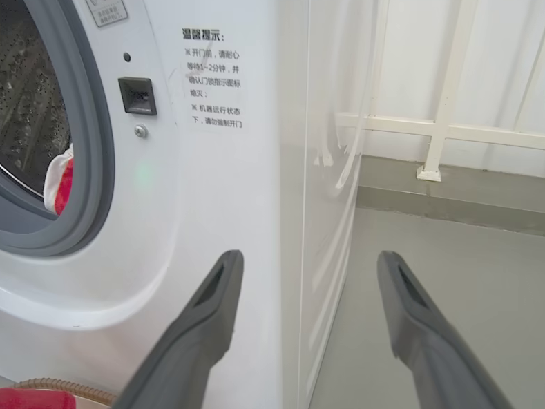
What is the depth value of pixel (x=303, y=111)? Approximately 7.7 inches.
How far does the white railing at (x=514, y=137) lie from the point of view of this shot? Approximately 33.5 inches.
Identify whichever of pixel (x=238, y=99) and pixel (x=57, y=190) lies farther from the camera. Pixel (x=57, y=190).
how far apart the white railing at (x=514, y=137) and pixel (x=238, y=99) Approximately 37.9 inches.
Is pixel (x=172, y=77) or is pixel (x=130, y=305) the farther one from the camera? Pixel (x=130, y=305).
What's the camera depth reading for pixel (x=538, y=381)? Approximately 19.8 inches.
